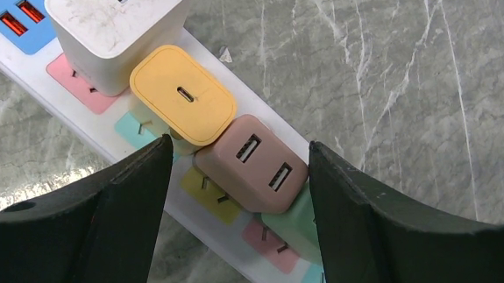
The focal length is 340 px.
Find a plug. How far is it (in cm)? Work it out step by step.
Location: (249, 161)
Endpoints: (220, 136), (292, 201)
Span in pixels = sqrt((292 - 220)^2 + (201 - 136)^2) = 97 px
Real span ≈ 4.0 cm
Distance = focal length * real span / span in pixels = 340 * 4.0 / 97 = 14.0 cm
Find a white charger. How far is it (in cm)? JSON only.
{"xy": [123, 8], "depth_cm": 12.3}
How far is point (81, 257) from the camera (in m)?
0.073
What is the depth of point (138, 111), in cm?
17.0
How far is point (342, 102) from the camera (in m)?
0.251
